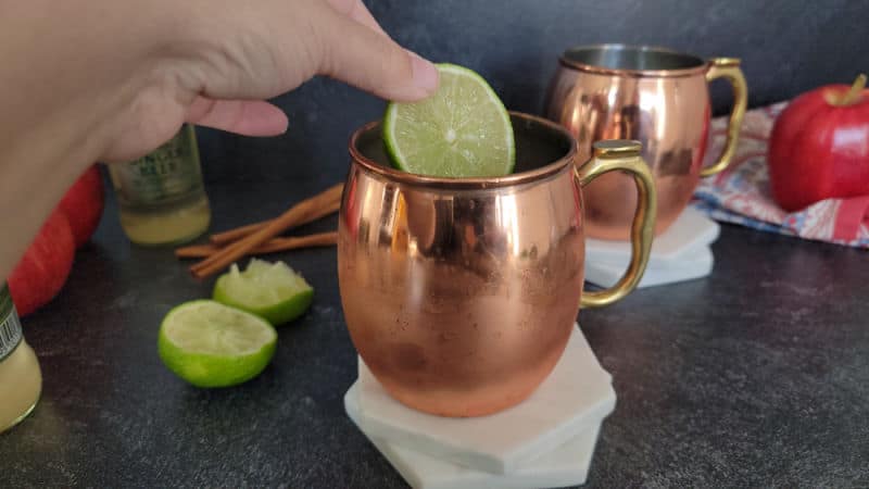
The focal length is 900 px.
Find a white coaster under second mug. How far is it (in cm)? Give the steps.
Position in the image: (664, 256)
Edges: (586, 270), (717, 238)
Span in pixels = sqrt((717 - 586)**2 + (270 - 238)**2) = 135 px
Real span ~ 7.1 cm
Distance from the camera = focal length * real span / span in pixels = 900 * 7.1 / 135 = 47.3 cm
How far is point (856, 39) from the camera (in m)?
0.58
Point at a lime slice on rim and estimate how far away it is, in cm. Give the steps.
Position in the image: (452, 129)
Edges: (383, 133), (512, 126)
Span in pixels = sqrt((512 - 383)**2 + (133 - 126)**2) = 129 px
Real span ~ 4.9 cm
Distance from the camera = focal length * real span / span in pixels = 900 * 4.9 / 129 = 34.2 cm
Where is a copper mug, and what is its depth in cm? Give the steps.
Position in the image: (475, 267)
Edges: (357, 350), (638, 154)
Span in pixels = sqrt((638 - 357)**2 + (350 - 154)**2) = 343 px
Real span ~ 12.1 cm
Distance from the camera = focal length * real span / span in pixels = 900 * 12.1 / 343 = 31.7 cm
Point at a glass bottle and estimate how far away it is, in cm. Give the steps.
Position in the image: (163, 193)
Edges: (149, 245), (185, 124)
Span in pixels = sqrt((185 - 149)**2 + (245 - 124)**2) = 126 px
Real span ~ 7.0 cm
Distance from the camera = focal length * real span / span in pixels = 900 * 7.0 / 126 = 50.0 cm
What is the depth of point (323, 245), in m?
0.51
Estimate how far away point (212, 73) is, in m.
0.31
